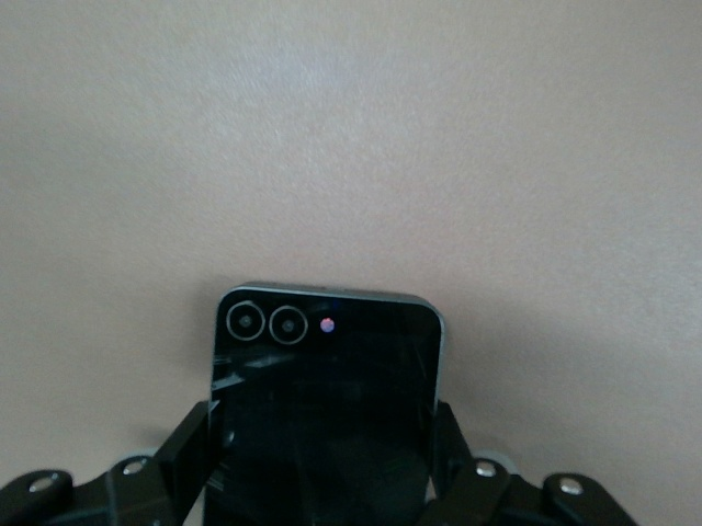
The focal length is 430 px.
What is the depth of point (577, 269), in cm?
14.2
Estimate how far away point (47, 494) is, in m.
0.098
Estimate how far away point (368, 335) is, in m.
0.135
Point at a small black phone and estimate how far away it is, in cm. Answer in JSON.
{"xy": [325, 373], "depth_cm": 13.5}
